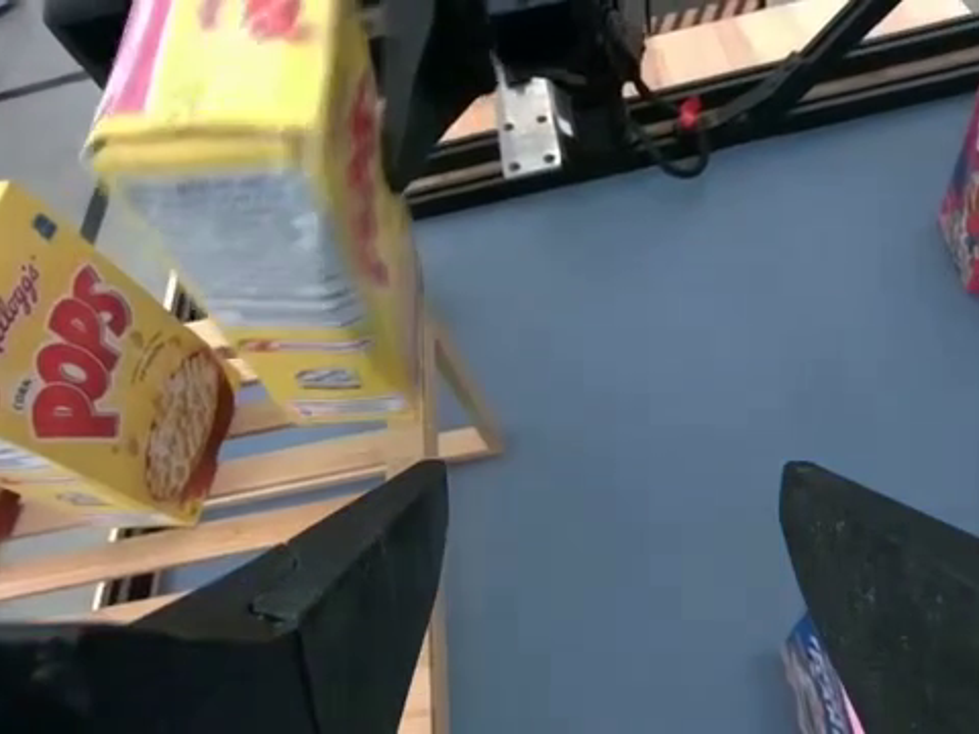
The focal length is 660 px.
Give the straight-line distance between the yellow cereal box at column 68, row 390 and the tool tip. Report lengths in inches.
7.7 in
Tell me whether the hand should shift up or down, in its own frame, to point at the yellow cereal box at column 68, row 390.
down
